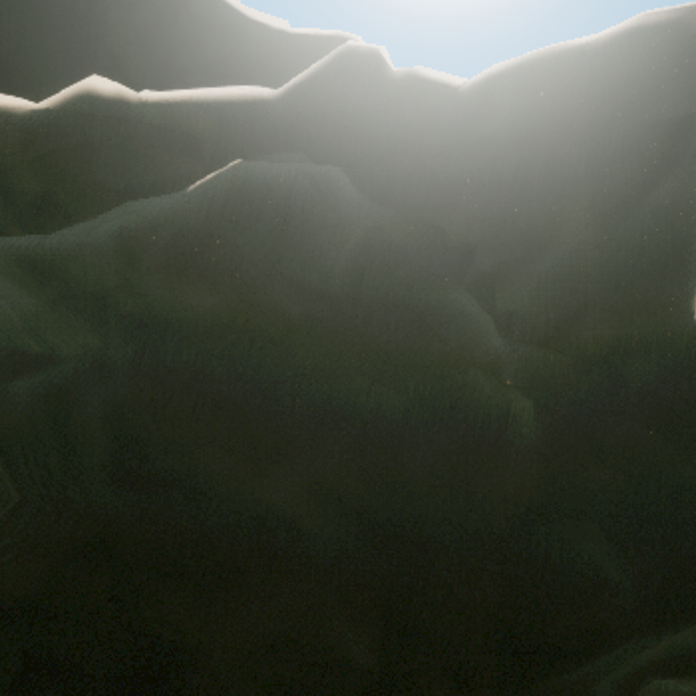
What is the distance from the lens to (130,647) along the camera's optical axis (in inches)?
195

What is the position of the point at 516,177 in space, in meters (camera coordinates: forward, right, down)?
(5.50, 1.51, -1.50)

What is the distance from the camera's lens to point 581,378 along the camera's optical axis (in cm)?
546

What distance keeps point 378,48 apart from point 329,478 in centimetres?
474

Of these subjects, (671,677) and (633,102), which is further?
(671,677)

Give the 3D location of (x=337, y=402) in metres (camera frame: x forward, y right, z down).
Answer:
(4.32, -0.04, 0.37)

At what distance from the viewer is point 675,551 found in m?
4.58

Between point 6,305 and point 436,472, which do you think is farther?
point 6,305

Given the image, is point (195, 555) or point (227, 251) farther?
point (195, 555)

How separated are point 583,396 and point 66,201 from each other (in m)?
5.75

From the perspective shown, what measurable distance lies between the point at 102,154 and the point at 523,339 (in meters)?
4.78

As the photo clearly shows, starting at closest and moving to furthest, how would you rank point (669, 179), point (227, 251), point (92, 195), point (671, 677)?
point (227, 251)
point (669, 179)
point (671, 677)
point (92, 195)

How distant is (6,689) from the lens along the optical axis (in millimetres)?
5032

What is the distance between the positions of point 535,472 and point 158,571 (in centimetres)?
309

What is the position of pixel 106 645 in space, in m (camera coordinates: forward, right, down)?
(4.95, -1.72, 2.19)

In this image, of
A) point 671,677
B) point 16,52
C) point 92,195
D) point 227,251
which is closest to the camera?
point 227,251

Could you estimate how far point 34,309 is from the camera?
6021mm

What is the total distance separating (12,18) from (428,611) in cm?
3644

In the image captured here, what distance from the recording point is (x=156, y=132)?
7016 mm

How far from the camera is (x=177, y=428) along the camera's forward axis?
4616mm

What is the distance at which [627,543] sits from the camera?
461 centimetres

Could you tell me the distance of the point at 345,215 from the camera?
5.18m

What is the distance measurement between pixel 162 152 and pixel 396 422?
4281 mm
